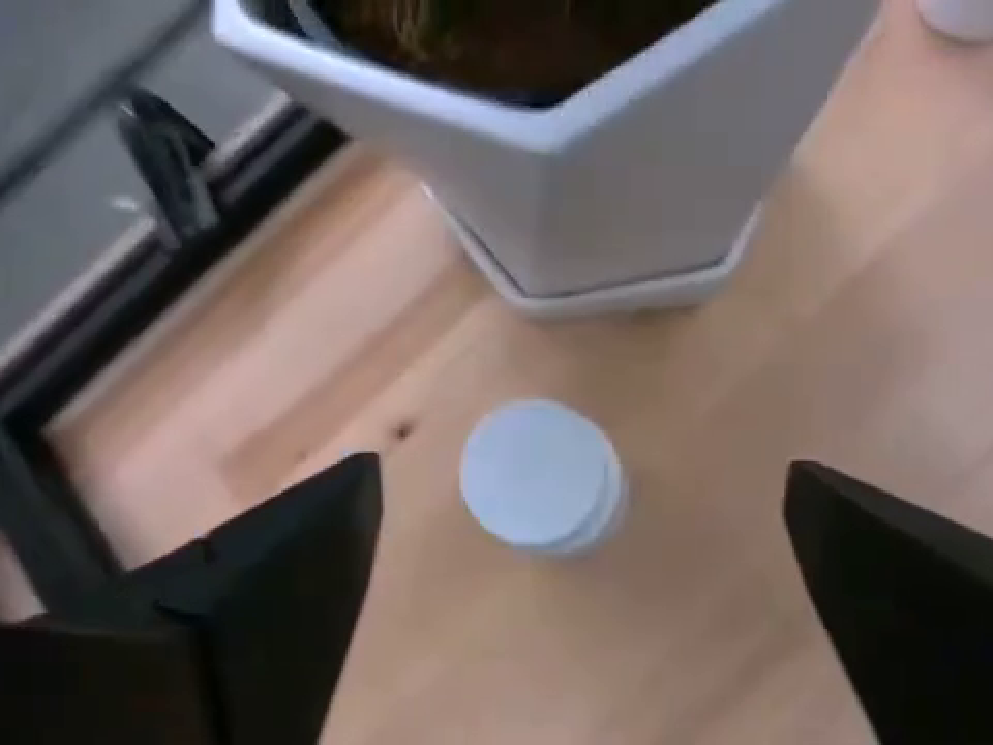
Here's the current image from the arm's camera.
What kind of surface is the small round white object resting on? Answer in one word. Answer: Wood
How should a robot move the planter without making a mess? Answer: Keep it upright and move it slowly so the contents don't spill out.
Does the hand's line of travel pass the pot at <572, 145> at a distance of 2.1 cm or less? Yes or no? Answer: no
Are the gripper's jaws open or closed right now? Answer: The gripper is open, with a wide gap between its two black jaws.
